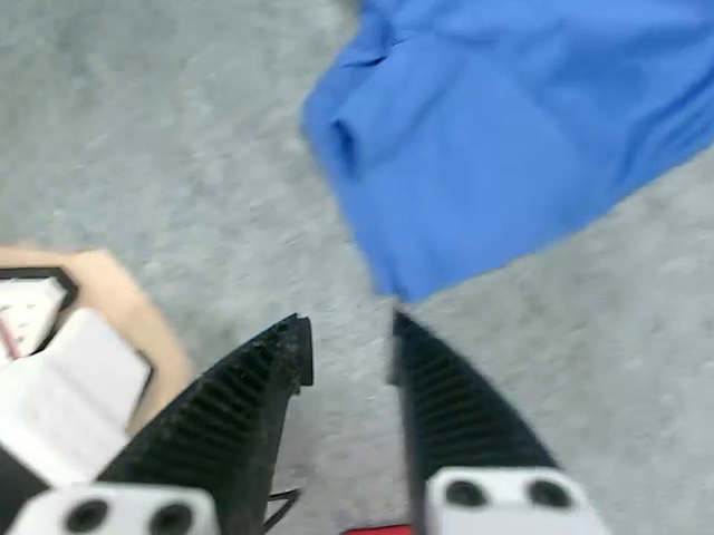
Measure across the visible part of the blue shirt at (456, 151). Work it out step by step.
True span ≈ 18.4 cm
Endpoints: (316, 151), (701, 151)
Span in the image = 701 − 316 = 385 px
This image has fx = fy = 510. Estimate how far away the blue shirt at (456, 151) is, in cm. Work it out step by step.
Distance = focal length × true span / span in the image = 510 × 18.4 / 385 = 24.4 cm
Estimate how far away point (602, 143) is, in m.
0.234
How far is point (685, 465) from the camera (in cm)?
32.5
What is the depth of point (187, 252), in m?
0.234
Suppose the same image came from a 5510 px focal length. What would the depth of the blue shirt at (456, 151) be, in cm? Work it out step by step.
Distance = focal length × true span / span in the image = 5510 × 18.4 / 385 = 263.3 cm
